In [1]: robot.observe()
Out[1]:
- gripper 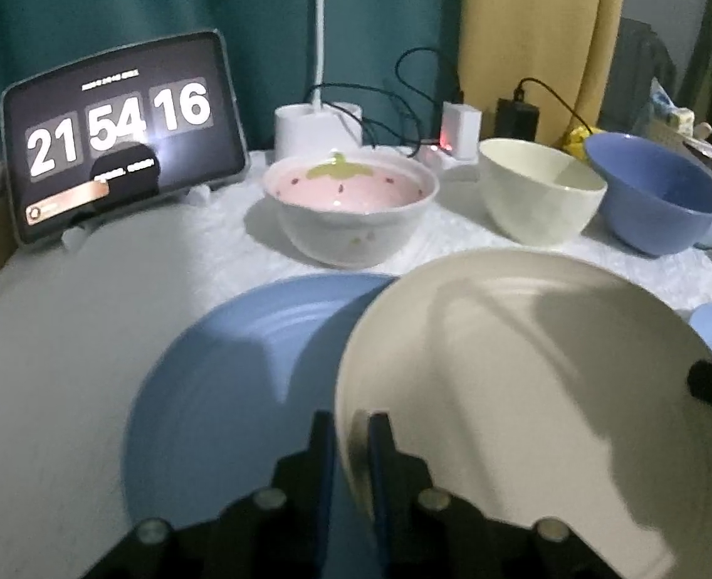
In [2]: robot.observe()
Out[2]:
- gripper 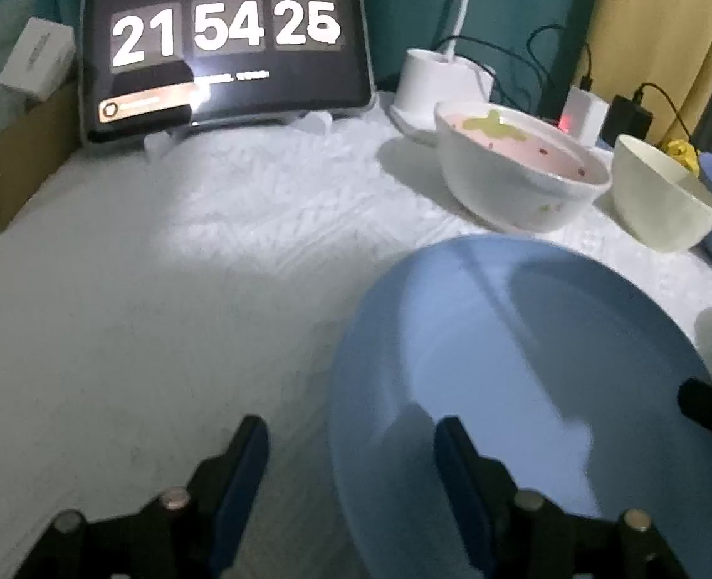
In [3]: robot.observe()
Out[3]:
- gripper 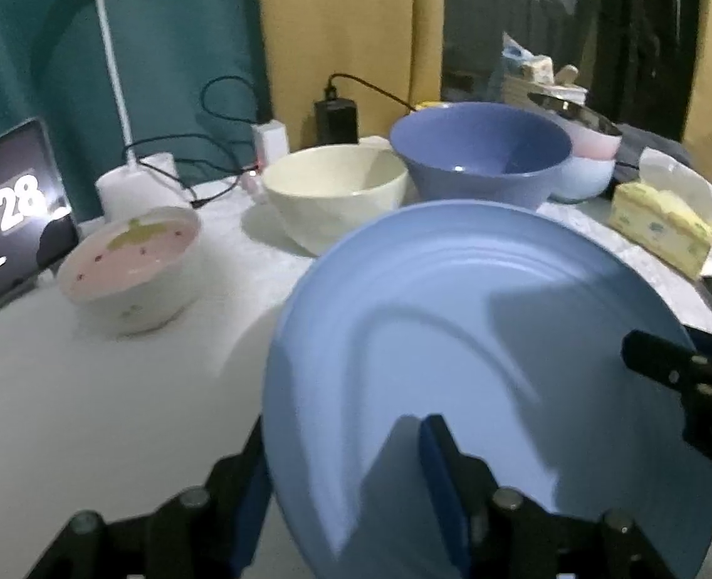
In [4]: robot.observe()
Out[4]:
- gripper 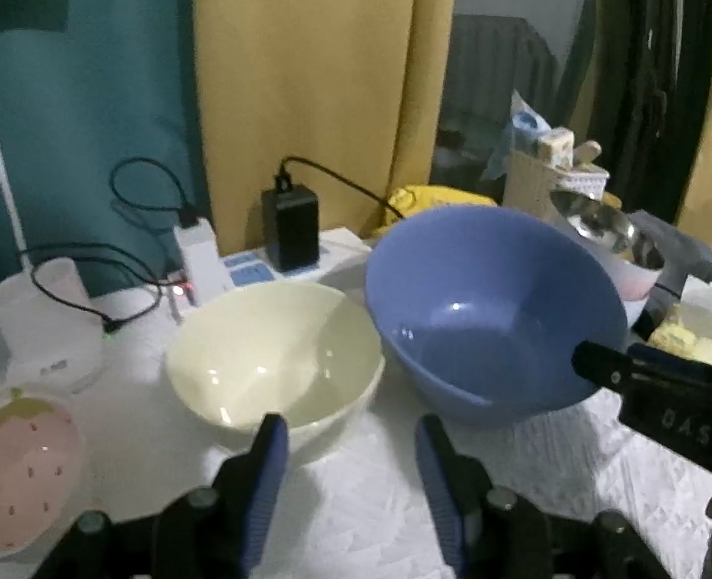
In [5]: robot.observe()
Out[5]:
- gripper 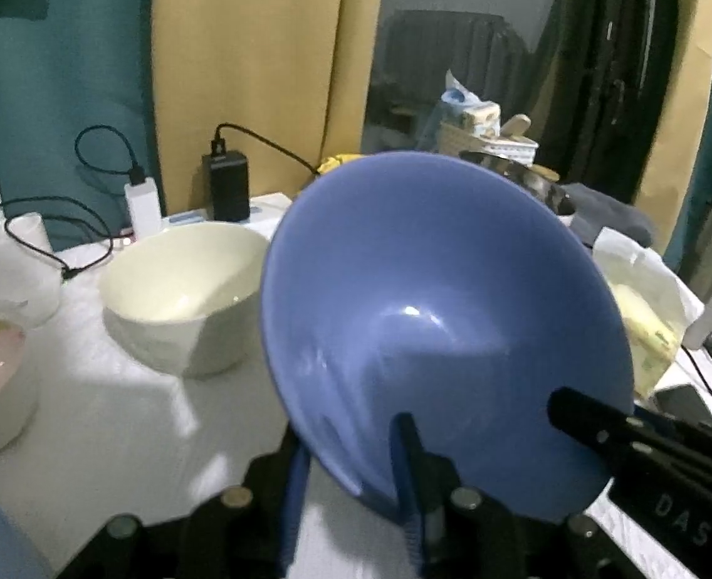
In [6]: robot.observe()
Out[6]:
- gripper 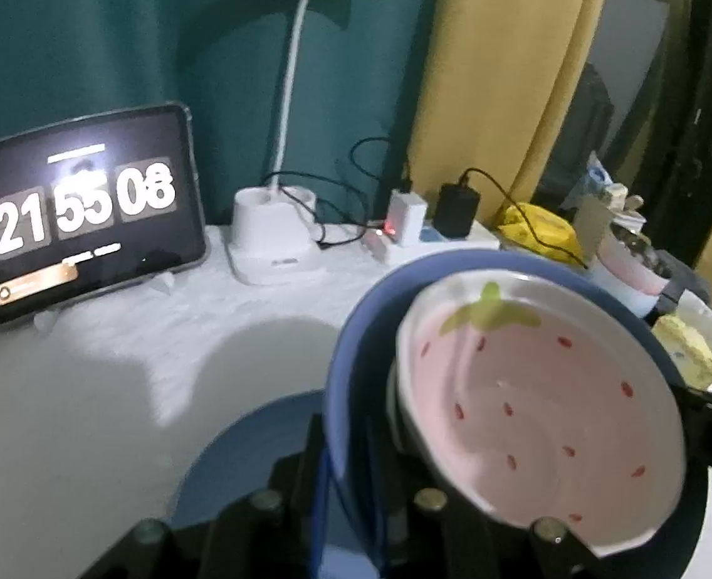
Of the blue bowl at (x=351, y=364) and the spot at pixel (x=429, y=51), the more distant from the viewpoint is the spot at pixel (x=429, y=51).
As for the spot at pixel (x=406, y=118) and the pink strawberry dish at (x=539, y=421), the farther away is the spot at pixel (x=406, y=118).
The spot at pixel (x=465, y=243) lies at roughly fifty centimetres from the camera.
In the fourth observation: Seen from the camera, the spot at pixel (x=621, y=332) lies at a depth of eighteen centimetres.
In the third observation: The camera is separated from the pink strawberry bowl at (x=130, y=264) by thirty centimetres.
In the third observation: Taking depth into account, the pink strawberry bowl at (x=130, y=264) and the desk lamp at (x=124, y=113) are eighteen centimetres apart.
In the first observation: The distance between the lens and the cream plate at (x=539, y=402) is sixteen centimetres.
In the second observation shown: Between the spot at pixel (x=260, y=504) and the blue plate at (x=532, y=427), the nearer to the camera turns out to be the spot at pixel (x=260, y=504).
